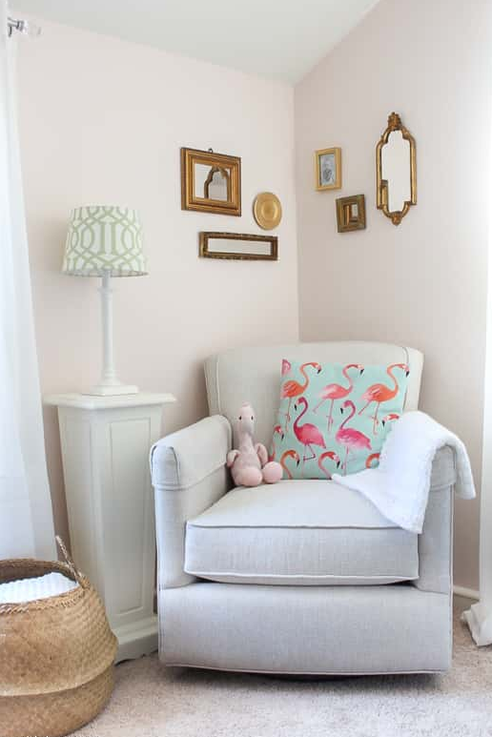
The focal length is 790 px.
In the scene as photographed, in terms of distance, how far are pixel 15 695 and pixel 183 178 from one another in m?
1.89

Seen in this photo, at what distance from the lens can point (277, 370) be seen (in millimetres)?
2883

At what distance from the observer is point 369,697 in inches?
81.3

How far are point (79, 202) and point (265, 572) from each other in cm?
139

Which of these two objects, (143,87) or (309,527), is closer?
(309,527)

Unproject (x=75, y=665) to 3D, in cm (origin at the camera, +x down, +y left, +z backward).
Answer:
(71, 41, -191)

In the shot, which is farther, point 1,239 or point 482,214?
point 482,214

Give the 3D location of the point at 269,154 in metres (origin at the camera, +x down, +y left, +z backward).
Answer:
(-0.89, -0.10, -3.30)

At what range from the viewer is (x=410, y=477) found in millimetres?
2055

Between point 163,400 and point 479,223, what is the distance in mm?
1240

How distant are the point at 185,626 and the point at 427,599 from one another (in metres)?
0.64

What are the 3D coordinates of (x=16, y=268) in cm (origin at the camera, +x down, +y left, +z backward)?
(-29, 67, -230)

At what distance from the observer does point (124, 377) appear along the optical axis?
2824mm

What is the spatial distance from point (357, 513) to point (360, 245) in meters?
1.37

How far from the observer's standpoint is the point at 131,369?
9.33 feet

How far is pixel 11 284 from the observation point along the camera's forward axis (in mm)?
2268

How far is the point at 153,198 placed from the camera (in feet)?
9.50

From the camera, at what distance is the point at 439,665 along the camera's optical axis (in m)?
2.07

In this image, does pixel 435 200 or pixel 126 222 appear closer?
pixel 126 222

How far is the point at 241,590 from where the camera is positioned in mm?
2107

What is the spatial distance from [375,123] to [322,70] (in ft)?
1.28
